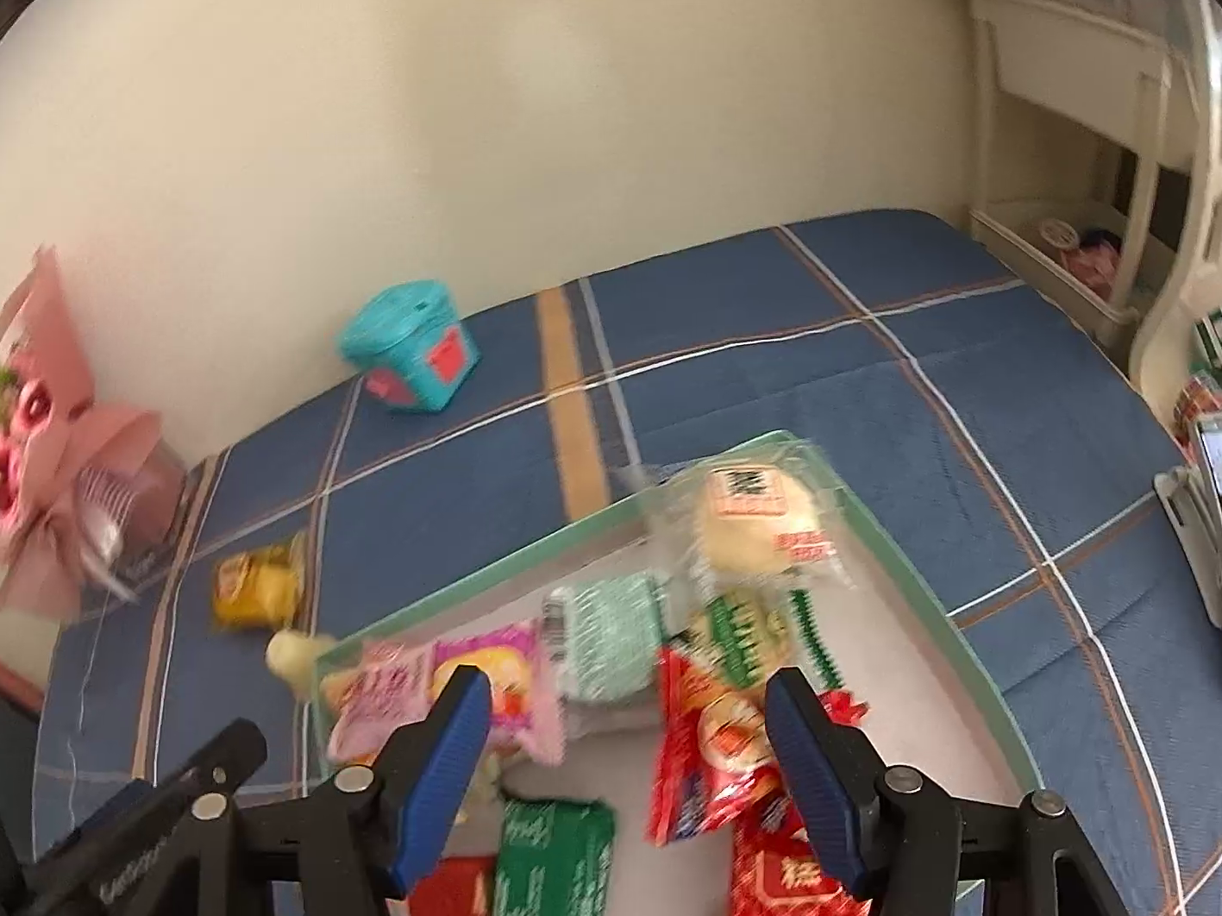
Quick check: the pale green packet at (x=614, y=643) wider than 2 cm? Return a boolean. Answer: True
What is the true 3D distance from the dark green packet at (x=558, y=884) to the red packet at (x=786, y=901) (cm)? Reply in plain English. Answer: The distance from the dark green packet at (x=558, y=884) to the red packet at (x=786, y=901) is 8.5 cm.
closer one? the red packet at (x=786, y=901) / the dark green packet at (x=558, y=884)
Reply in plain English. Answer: Comparing how far the red packet at (x=786, y=901) and the dark green packet at (x=558, y=884) are from the camera, the nearer is the red packet.
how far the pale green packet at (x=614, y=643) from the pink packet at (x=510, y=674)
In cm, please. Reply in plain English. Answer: Between the pale green packet at (x=614, y=643) and the pink packet at (x=510, y=674), the distance is 4.2 cm.
